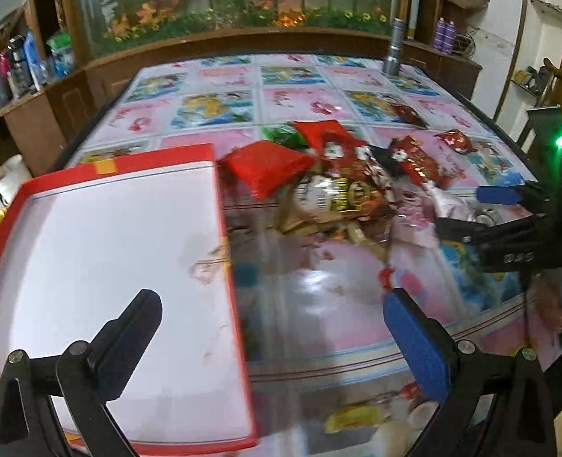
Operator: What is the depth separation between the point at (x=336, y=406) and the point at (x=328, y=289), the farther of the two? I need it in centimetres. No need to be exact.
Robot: about 6 cm
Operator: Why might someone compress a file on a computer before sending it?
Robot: Compressing a file usually makes it smaller, so it can be sent faster.
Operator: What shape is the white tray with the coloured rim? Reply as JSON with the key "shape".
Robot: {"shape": "rectangular"}
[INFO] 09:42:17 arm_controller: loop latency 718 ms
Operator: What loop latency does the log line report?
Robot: 718 ms
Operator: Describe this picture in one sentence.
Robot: A table with a colourful patterned covering holds a white tray with a red rim and a pile of shiny wrapped packets, with dark gripper fingers in the foreground.
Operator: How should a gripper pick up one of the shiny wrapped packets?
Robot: Gently, without crushing it
